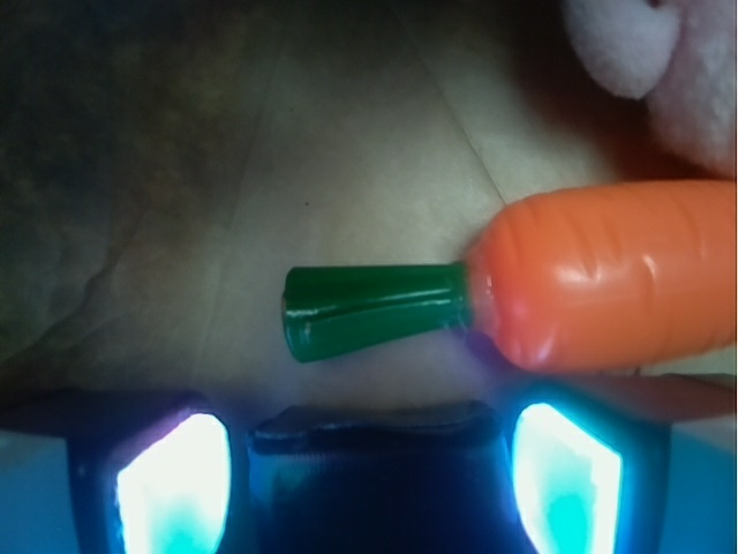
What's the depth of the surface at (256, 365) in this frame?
About 9.4 centimetres from the camera.

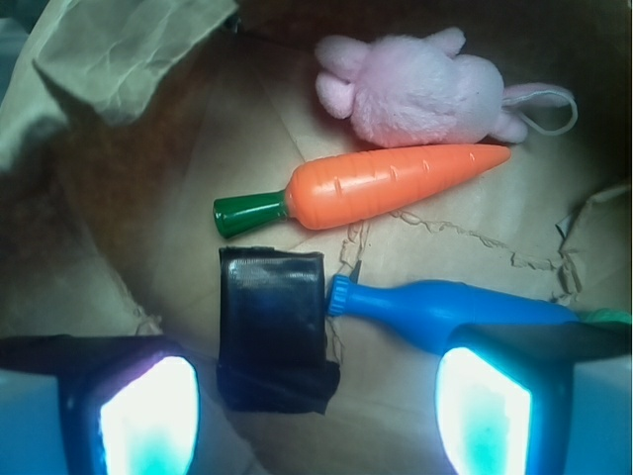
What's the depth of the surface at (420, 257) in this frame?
About 16.3 centimetres from the camera.

